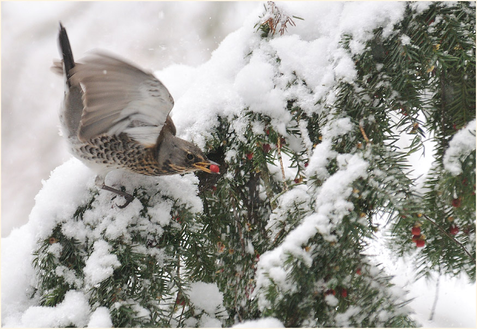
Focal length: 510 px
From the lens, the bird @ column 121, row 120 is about 55 cm away.
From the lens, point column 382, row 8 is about 47 cm away.
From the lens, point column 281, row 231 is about 44 cm away.
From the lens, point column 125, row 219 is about 50 cm away.
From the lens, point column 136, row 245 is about 49 cm away.
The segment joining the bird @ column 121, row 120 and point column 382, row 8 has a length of 29 cm.
